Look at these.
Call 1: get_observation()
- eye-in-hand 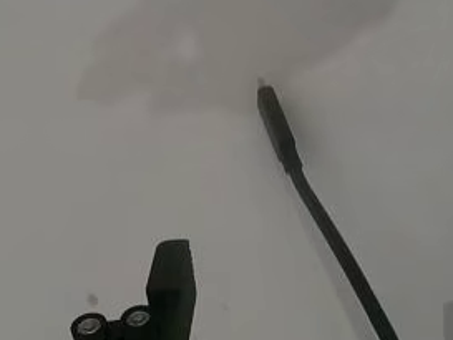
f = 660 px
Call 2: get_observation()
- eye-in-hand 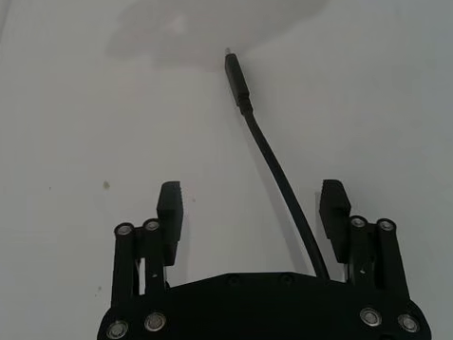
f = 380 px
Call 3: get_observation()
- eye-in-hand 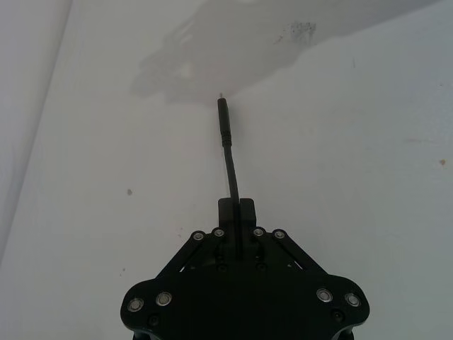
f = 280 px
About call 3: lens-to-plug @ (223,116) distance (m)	0.204
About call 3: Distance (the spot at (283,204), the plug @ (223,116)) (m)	0.077
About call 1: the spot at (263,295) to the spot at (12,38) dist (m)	0.223
